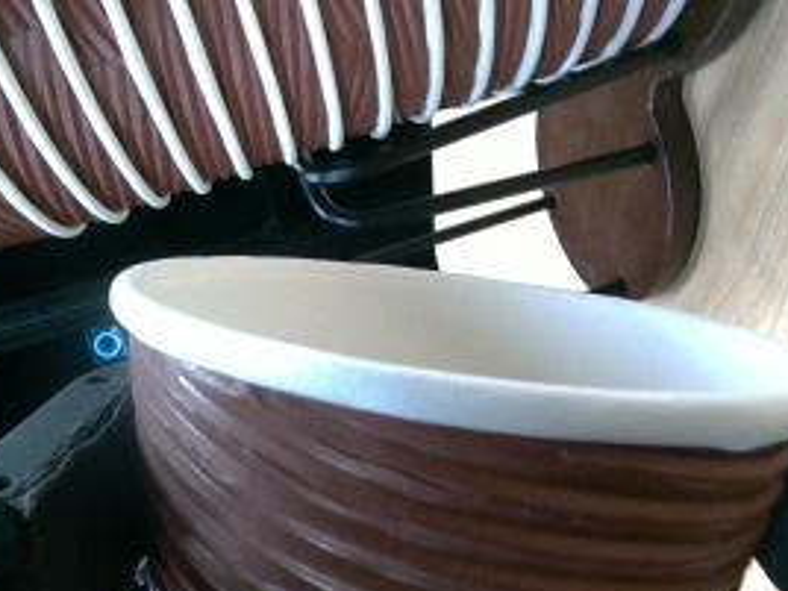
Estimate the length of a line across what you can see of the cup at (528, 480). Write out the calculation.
Actual size ≈ 6.5 cm
Edge pixels: (151, 480), (783, 480)
Size in pixels = 783 - 151 = 632 px
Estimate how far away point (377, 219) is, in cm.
20.9
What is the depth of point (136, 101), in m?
0.148
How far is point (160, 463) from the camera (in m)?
0.066
